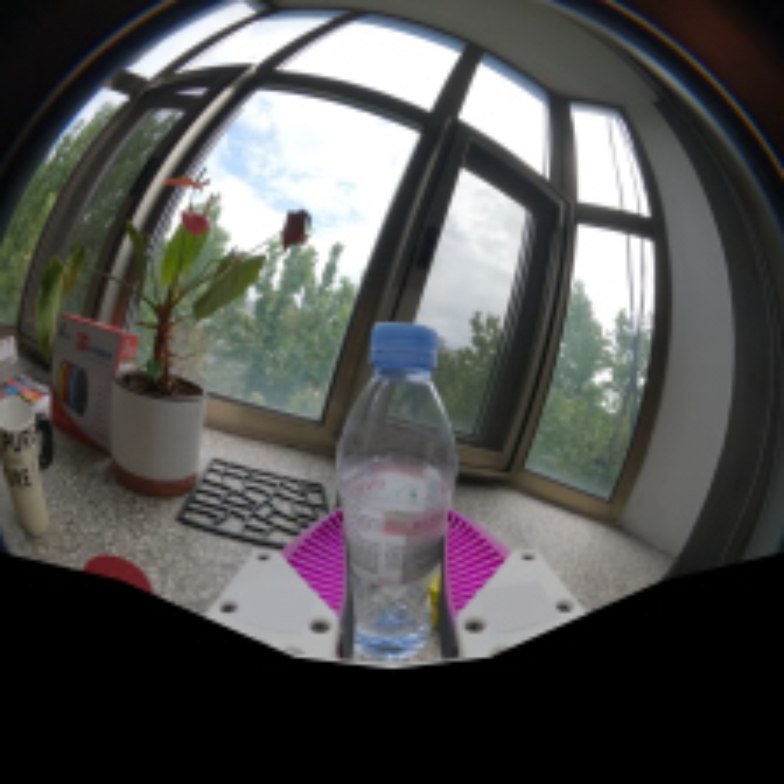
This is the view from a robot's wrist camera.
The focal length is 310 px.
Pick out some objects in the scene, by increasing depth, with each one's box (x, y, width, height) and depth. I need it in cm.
1. potted plant: [35, 175, 277, 322], 30.6 cm
2. red round object: [182, 210, 28, 24], 31.0 cm
3. black trivet: [178, 458, 151, 92], 40.8 cm

